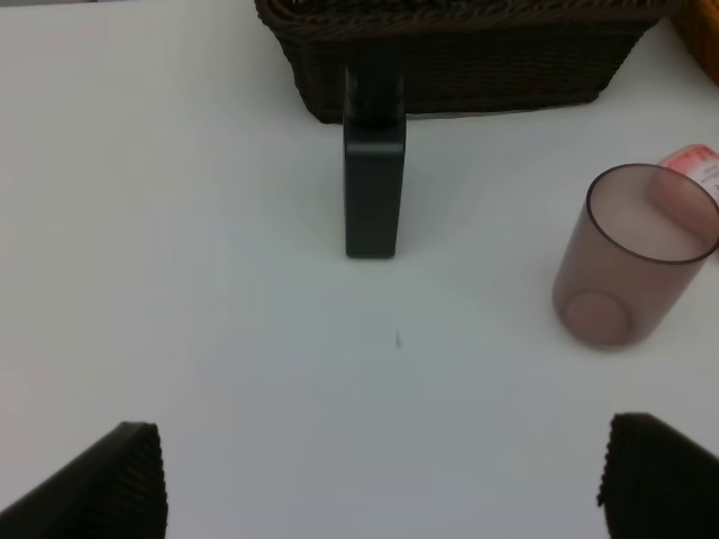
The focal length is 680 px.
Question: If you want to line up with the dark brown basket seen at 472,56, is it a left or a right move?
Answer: Right.

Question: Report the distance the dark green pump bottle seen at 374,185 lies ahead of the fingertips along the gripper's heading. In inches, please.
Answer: Approximately 10.7 in.

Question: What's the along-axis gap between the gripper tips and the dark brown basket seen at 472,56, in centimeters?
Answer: Approximately 39.8 cm.

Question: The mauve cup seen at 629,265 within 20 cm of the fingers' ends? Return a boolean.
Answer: False

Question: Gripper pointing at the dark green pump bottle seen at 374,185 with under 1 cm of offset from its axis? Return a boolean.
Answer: False

